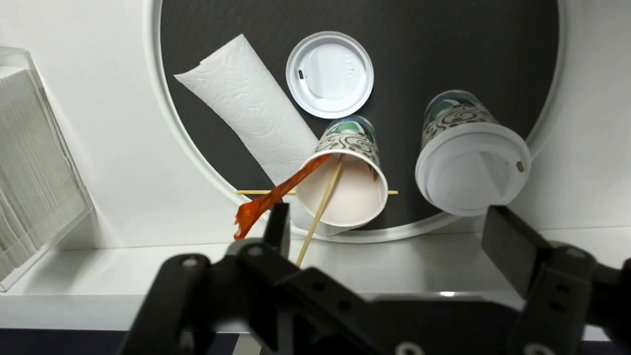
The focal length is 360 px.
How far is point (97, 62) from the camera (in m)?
0.432
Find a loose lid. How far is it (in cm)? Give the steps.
Pixel: (330, 74)
Opposite edges: (322, 32), (337, 118)
Size in pixels = √((337 - 322)² + (118 - 32)²) = 87 px
Real size ≈ 9.0 cm
Depth = focal length · real size / size in pixels = 360 · 9.0 / 87 = 37.2 cm
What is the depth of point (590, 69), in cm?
36.0
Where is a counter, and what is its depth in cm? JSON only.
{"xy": [114, 148], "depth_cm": 50.6}
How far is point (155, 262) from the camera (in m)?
0.590
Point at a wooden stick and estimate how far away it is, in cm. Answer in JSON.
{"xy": [320, 211], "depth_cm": 35.9}
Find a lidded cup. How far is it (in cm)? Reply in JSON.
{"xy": [470, 151], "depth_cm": 28.1}
